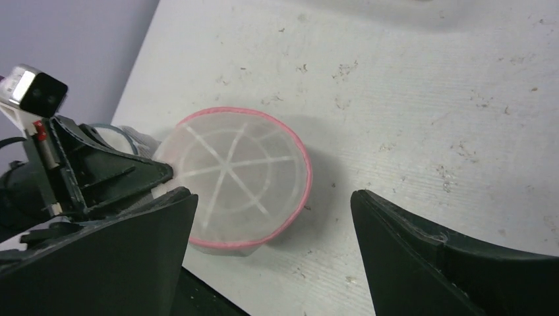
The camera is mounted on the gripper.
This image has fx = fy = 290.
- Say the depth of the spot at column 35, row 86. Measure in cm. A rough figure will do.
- About 27 cm.
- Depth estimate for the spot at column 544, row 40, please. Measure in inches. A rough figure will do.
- About 11 in.
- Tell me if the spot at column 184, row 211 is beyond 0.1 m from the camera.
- Yes.
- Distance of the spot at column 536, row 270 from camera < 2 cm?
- No.
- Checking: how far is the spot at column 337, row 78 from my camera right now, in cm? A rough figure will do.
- About 39 cm.
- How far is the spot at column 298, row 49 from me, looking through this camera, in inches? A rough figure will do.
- About 18 in.
